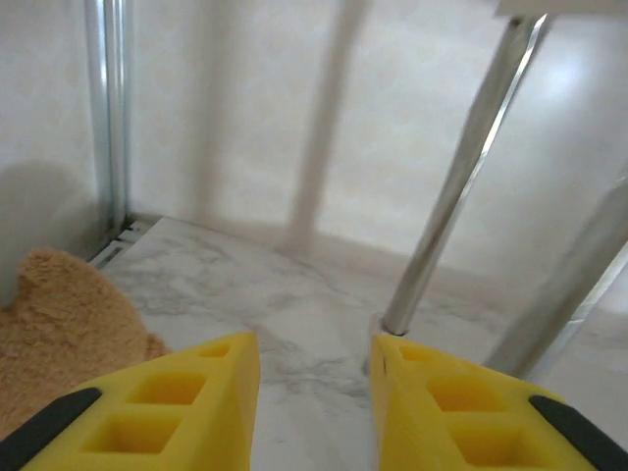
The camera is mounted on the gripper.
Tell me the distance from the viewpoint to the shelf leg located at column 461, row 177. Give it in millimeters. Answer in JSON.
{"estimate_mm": 279}
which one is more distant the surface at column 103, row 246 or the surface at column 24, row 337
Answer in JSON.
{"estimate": "surface at column 103, row 246"}
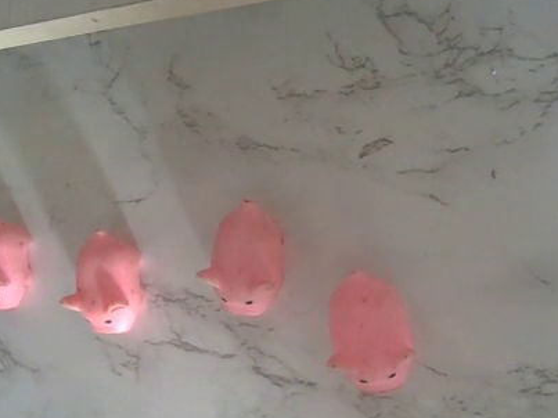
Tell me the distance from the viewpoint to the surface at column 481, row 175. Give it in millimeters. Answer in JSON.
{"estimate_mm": 226}
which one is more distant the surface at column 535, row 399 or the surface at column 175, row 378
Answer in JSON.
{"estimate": "surface at column 175, row 378"}
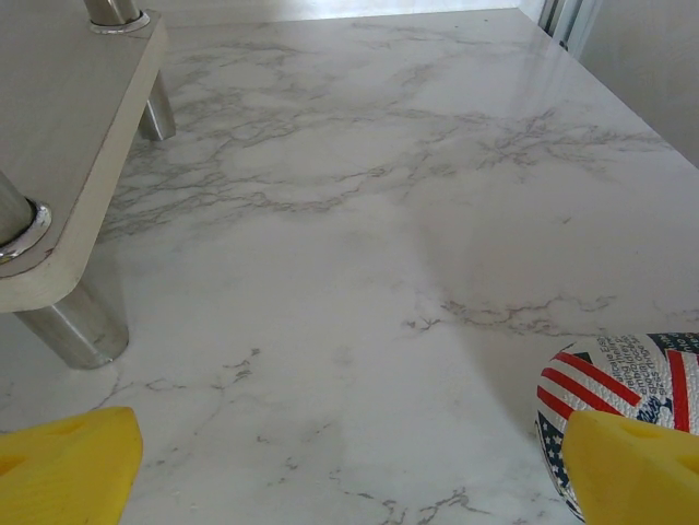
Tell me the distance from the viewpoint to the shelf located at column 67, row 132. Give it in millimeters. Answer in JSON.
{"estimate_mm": 161}
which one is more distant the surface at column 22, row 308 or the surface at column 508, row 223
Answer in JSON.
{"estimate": "surface at column 508, row 223"}
